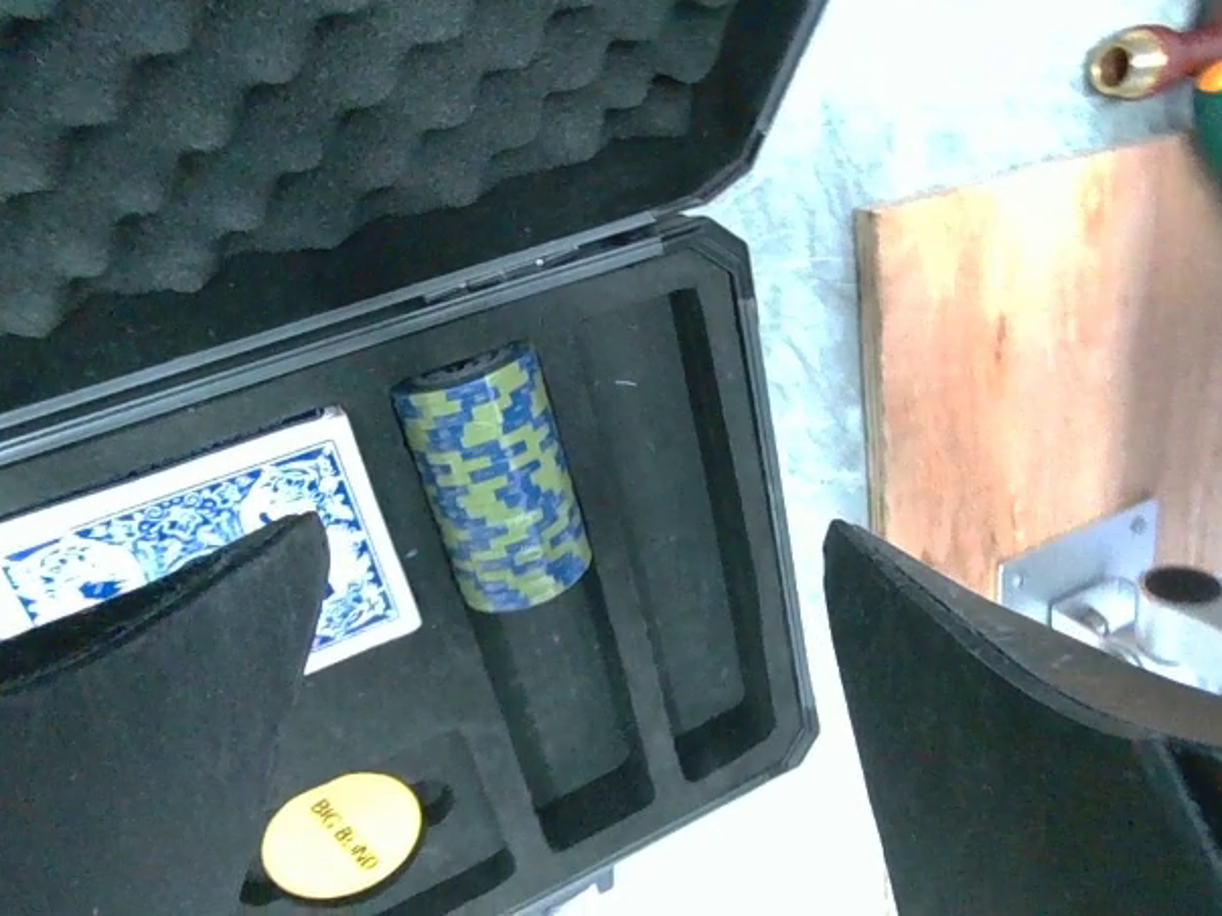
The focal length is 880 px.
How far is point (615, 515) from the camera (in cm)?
26.2
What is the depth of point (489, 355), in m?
0.228
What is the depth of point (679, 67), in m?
0.213
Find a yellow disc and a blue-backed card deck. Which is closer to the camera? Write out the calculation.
Yellow disc: at (343, 829), depth ~ 27.4 cm
Blue-backed card deck: at (75, 552), depth ~ 20.1 cm
Compare the depths: 20.1 < 27.4
Closer to the camera: blue-backed card deck
